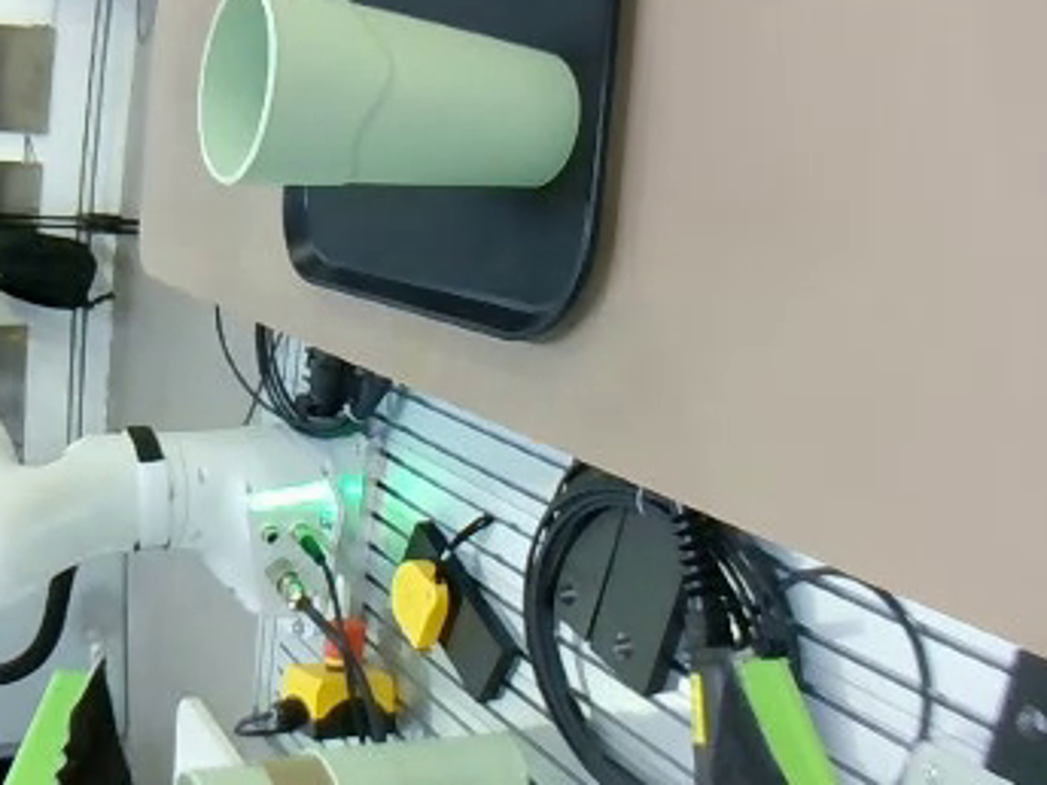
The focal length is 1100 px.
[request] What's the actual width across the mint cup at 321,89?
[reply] It measures about 7.4 cm.
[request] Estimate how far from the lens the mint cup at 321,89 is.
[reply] It's roughly 42.0 cm from the lens.
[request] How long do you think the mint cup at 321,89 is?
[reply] It's 17.2 cm long.
